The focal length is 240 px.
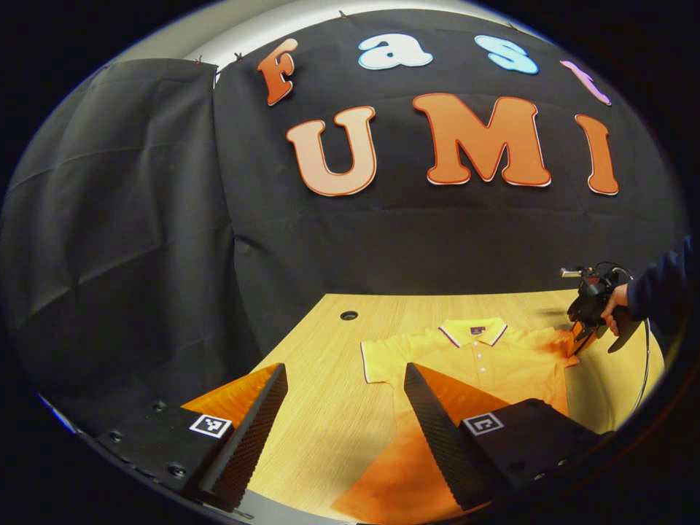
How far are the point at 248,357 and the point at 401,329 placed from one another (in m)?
0.634

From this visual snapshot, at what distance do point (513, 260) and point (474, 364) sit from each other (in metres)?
0.388

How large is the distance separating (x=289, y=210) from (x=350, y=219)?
0.220 m

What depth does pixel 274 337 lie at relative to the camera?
872 millimetres

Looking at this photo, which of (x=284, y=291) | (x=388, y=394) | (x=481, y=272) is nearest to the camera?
(x=388, y=394)

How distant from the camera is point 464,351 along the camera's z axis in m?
0.447

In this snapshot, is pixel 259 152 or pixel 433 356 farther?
pixel 259 152

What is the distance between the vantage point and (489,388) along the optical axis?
0.321 m

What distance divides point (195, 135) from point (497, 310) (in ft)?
3.939

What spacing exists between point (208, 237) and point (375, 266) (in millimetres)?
584

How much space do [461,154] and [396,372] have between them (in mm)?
638

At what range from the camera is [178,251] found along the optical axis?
1.916ft

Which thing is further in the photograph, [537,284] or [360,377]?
[537,284]

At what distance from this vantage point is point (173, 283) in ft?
1.859

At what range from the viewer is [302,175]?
699 millimetres

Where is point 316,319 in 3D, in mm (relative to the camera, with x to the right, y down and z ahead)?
(-105, 199, 698)

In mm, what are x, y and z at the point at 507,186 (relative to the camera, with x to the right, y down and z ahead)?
(438, -242, 509)

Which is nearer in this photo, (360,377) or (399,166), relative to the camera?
(360,377)

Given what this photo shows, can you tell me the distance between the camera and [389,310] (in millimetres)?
699

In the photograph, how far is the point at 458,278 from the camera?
0.681 m

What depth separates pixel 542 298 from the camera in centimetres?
56.6

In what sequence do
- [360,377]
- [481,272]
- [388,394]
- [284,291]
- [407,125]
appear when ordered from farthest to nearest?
[284,291] → [481,272] → [407,125] → [360,377] → [388,394]

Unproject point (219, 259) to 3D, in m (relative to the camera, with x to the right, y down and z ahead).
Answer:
(-0.460, -0.012, 0.729)
